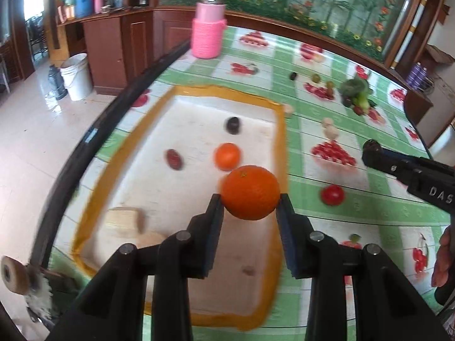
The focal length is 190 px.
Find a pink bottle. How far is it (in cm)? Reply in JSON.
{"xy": [208, 24], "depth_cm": 36.6}
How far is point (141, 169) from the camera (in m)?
0.216
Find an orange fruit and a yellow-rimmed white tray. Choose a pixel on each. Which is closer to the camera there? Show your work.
Orange fruit: pixel (251, 190), depth: about 10.3 cm
Yellow-rimmed white tray: pixel (186, 121), depth: about 28.5 cm
Compare the depths: 10.3 < 28.5
Answer: orange fruit
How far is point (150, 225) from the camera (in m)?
0.177
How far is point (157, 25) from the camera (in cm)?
105.4
